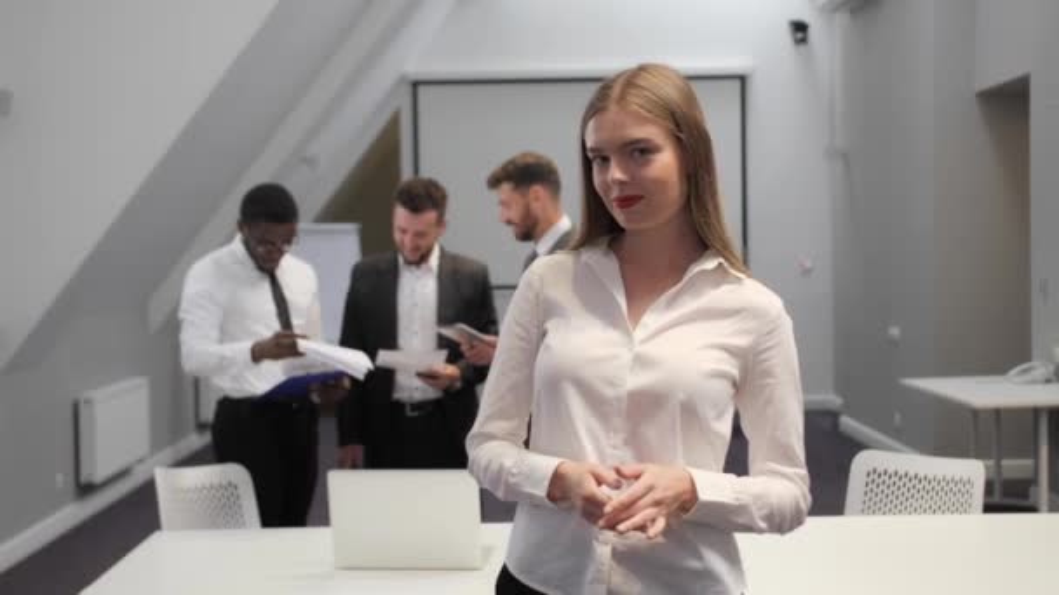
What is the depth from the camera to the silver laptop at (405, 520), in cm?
228.5
